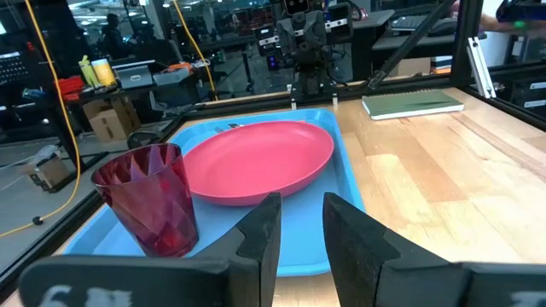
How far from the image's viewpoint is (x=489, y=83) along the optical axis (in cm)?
64.3

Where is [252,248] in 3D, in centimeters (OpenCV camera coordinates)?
(-0.5, 2.1, 6.4)

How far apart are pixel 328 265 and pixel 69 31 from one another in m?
4.363

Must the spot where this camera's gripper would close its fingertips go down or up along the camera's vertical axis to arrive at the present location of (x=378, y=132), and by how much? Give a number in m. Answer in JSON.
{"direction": "up", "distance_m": 0.068}

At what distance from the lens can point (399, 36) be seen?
50.93 inches

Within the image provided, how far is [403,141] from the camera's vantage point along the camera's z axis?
52.0 centimetres

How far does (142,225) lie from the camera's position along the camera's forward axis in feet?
0.960

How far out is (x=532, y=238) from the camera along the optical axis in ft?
0.917

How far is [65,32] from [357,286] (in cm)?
442.0

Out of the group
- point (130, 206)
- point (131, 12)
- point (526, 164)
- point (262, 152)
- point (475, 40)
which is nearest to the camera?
point (130, 206)

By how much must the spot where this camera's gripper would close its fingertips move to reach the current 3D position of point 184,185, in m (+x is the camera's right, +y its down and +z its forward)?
(-0.114, 0.015, 0.208)

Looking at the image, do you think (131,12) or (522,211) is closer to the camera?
(522,211)

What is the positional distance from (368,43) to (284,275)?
3.996ft

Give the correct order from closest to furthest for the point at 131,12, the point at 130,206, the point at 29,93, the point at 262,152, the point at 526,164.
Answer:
1. the point at 130,206
2. the point at 526,164
3. the point at 262,152
4. the point at 29,93
5. the point at 131,12

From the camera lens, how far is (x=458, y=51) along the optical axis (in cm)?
69.8

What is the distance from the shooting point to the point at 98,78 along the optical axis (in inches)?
97.71

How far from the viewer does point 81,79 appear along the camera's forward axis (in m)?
2.575

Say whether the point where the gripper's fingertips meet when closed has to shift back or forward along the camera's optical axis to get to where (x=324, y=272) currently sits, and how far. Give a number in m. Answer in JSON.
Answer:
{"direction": "forward", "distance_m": 0.150}

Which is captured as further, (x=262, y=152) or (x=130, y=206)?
(x=262, y=152)

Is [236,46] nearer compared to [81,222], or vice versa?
[81,222]

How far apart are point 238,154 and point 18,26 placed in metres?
3.008

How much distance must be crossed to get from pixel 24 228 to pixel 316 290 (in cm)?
317.4

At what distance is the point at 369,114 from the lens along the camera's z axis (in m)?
0.652

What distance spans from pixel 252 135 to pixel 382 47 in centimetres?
94.1

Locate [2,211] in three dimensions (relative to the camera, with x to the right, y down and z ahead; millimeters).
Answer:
(-2795, 576, 2809)

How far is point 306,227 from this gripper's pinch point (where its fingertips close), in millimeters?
250

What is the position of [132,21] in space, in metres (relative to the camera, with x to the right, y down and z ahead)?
(-1.897, -1.784, 3.636)
